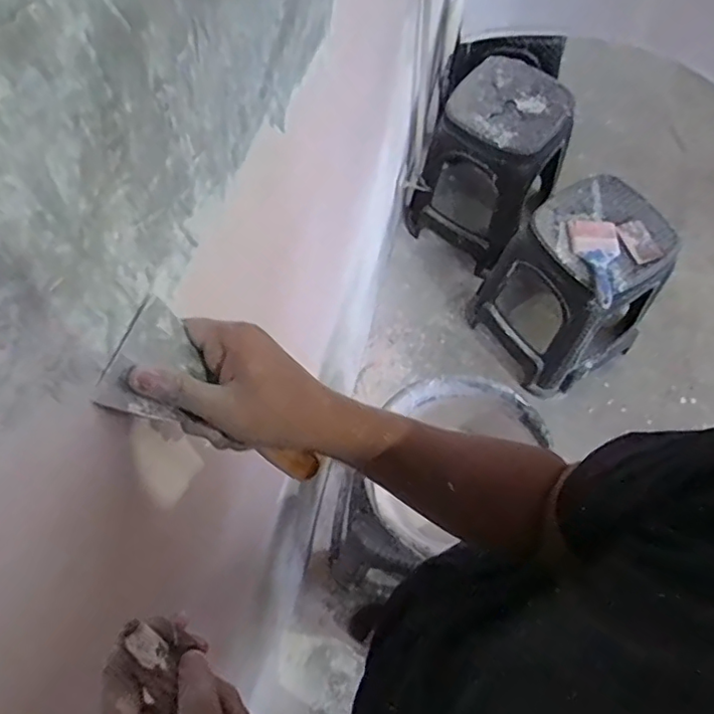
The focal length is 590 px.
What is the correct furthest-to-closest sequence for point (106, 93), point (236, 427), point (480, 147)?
point (480, 147), point (236, 427), point (106, 93)

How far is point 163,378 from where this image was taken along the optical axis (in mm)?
347

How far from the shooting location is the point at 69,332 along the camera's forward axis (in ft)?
0.97

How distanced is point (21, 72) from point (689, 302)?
6.697 feet

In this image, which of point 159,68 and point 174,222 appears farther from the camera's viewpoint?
point 174,222

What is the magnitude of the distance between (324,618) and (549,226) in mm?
1076

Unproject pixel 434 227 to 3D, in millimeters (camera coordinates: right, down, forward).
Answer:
(232, -384, 1740)

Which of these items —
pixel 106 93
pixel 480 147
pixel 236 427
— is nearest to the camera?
pixel 106 93

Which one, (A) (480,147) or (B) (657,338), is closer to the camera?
(A) (480,147)

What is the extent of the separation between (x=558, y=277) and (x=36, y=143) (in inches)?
49.69

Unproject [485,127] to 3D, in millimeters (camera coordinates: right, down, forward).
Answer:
(323, -580, 1476)

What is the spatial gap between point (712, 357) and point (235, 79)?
179.7 cm

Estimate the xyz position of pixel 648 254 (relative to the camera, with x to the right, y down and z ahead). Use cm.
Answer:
(65.5, -23.0, 131.7)

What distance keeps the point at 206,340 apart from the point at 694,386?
66.75 inches

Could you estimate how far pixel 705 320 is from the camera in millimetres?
1845

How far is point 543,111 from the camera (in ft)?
4.89

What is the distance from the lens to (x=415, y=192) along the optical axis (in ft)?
5.61

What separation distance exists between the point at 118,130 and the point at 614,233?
1.26 meters

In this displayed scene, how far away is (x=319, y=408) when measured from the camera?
1.255 feet

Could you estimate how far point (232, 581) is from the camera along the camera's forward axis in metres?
0.93

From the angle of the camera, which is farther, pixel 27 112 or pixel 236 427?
pixel 236 427

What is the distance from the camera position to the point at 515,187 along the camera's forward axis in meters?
1.58

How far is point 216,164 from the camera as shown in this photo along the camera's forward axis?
1.367 ft
